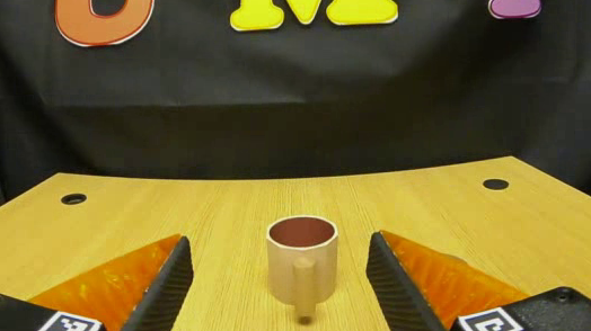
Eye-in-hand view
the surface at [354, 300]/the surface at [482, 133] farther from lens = surface at [482, 133]
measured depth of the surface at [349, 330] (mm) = 328
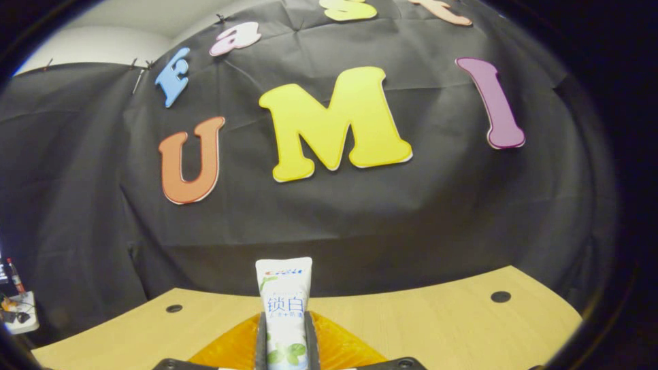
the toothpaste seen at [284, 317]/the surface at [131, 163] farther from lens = surface at [131, 163]
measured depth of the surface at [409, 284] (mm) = 502
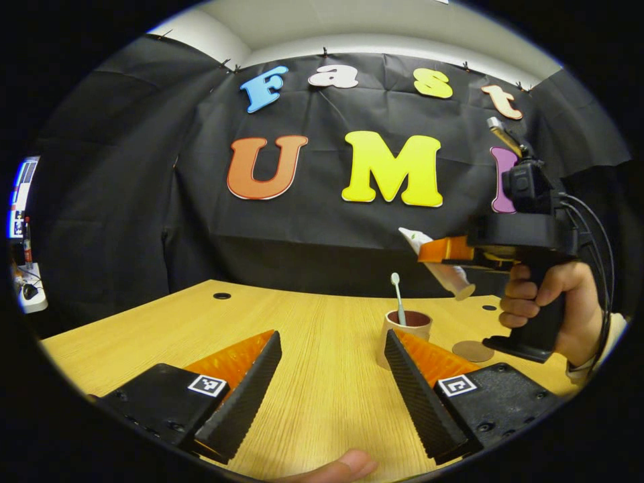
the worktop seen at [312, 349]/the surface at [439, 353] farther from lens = worktop seen at [312, 349]
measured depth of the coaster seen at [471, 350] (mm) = 269
